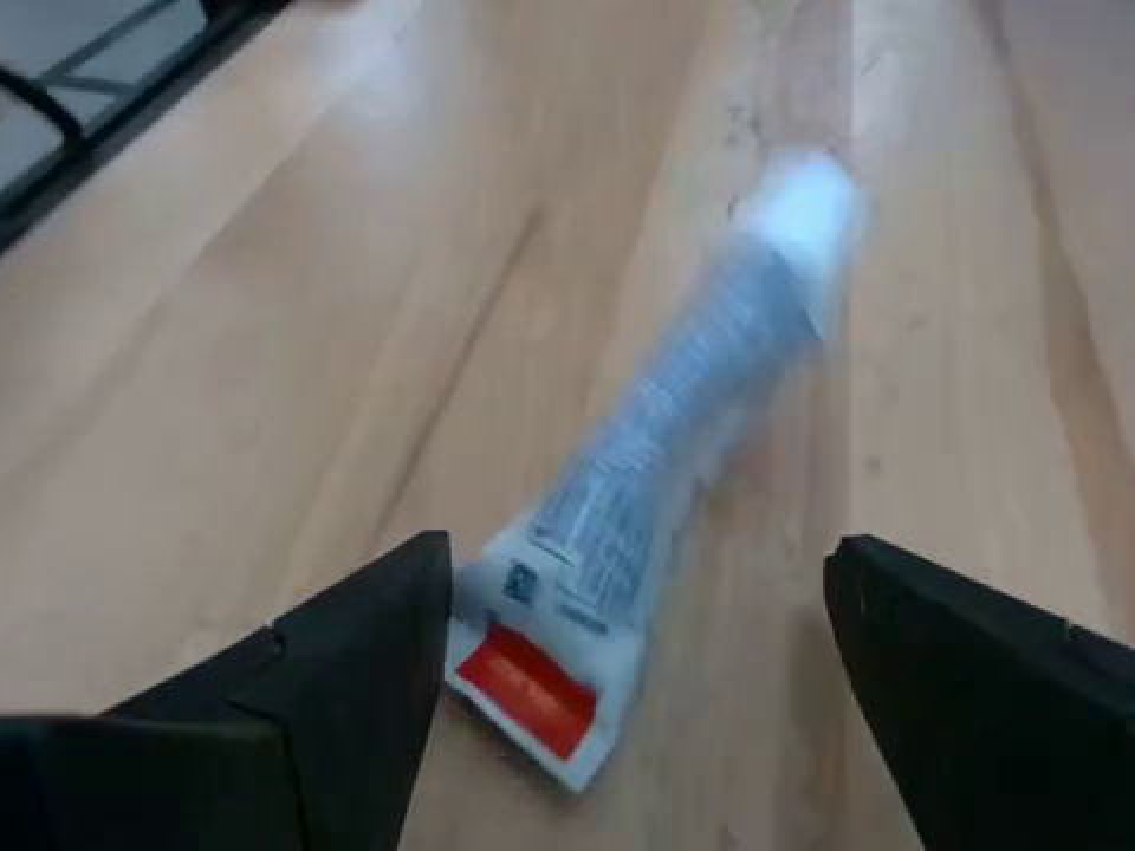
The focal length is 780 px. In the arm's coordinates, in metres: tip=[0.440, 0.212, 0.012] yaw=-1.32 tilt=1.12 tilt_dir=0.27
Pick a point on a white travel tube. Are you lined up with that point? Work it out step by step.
White travel tube: pixel (665, 462)
Spot straight below the gripper: (640, 564)
Gap right in the image: about 0.004 m
Gap up in the image: about 0.015 m
Image right, in the arm's axes = (cos(yaw), sin(yaw)) = (cos(-1.32), sin(-1.32)) = (0.248, -0.969)
Image up, in the arm's axes = (-sin(yaw), cos(yaw)) = (0.969, 0.248)
Move = gap right * image right + gap up * image up = 0.004 * (0.248, -0.969) + 0.015 * (0.969, 0.248) = (0.016, 0.000) m
New position = tip + move = (0.440, 0.212) + (0.016, 0.000) = (0.456, 0.212) m
Distance to move = sqrt(0.016^2 + 0.000^2) = 0.016 m
Lined up (within 0.02 m)? 0.016 < 0.02, so yes
